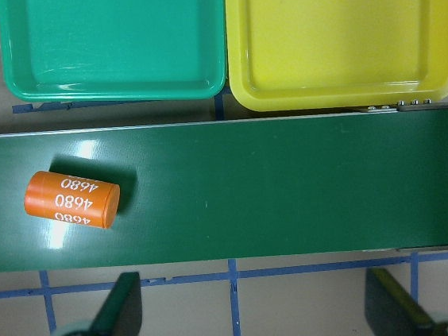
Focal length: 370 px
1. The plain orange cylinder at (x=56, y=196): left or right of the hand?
left
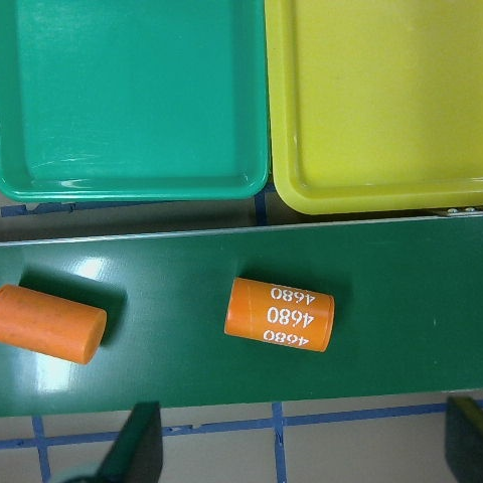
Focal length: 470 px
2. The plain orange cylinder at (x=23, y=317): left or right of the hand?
left
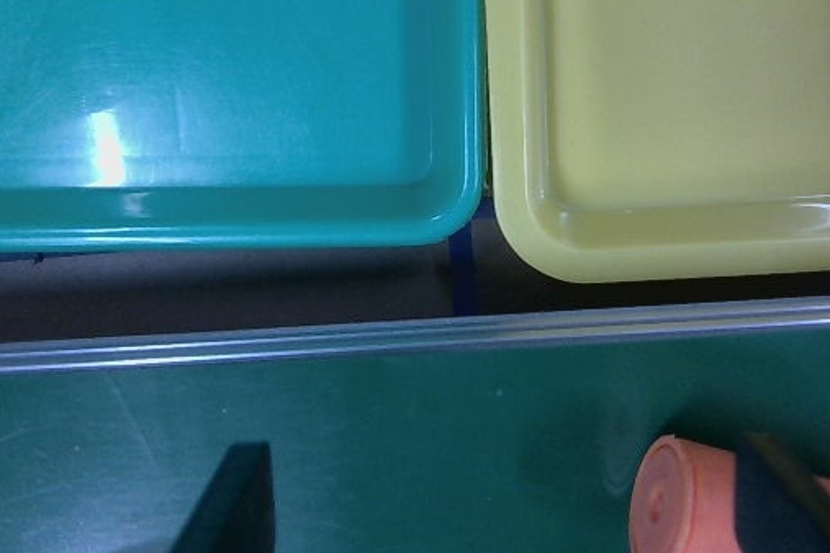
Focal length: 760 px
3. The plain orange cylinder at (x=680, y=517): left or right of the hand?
right
